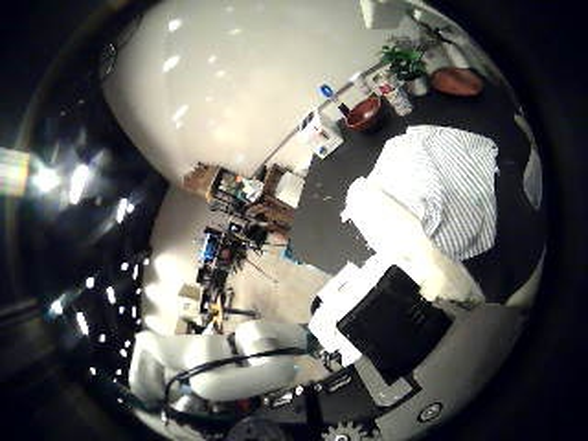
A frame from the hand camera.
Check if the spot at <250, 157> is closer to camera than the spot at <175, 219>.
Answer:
Yes
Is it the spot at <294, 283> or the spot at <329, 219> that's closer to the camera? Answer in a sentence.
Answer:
Comparing the spot at <294, 283> and the spot at <329, 219>, the smaller distance from the camera belongs to the spot at <329, 219>.
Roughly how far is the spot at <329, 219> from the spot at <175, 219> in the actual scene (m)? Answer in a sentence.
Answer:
Taking depth into account, the spot at <329, 219> and the spot at <175, 219> are 6.4 m apart.
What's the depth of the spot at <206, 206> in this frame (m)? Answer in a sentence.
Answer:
Judging by eye, the spot at <206, 206> is 5.3 m from the camera.
